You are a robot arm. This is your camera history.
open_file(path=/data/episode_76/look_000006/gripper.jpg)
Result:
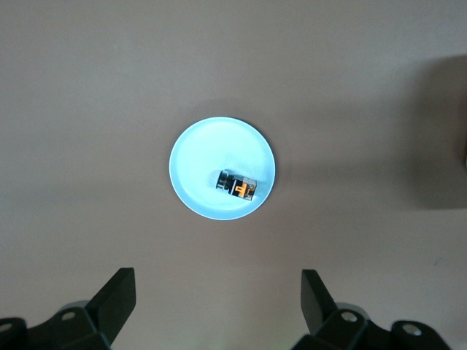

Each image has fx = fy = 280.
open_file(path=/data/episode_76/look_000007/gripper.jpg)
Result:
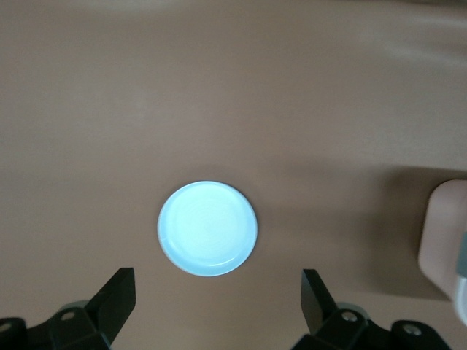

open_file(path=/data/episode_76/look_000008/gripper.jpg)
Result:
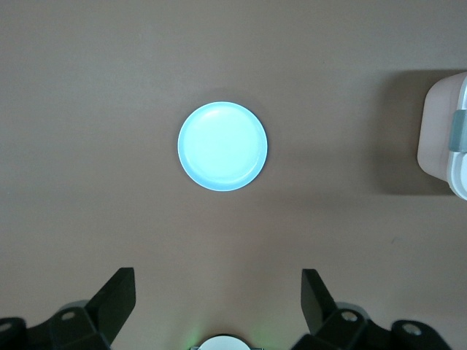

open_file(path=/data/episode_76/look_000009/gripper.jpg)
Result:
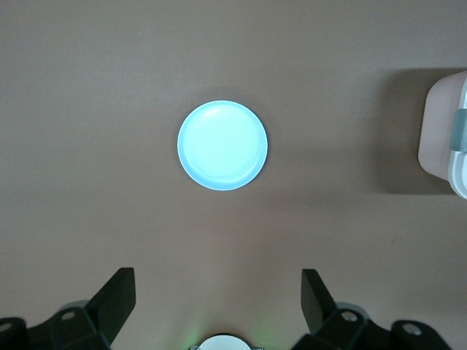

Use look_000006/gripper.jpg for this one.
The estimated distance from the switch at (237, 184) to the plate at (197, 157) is 9 centimetres.
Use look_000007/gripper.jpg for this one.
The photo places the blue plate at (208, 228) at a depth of 55 centimetres.
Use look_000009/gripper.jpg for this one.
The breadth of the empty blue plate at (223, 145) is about 19 centimetres.
